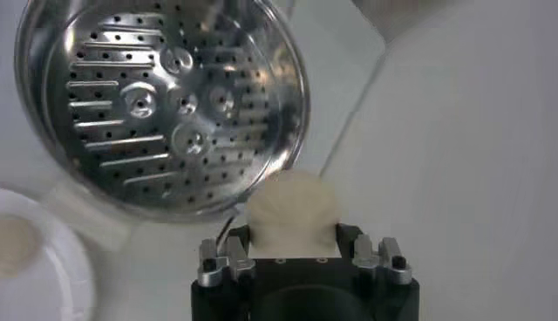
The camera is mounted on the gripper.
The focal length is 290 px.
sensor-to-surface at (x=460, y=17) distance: 60 centimeters
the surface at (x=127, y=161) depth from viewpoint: 33 centimeters
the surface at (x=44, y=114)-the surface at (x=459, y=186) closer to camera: the surface at (x=44, y=114)
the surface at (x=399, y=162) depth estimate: 46 centimeters
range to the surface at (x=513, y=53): 41 centimeters
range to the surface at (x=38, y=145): 41 centimeters
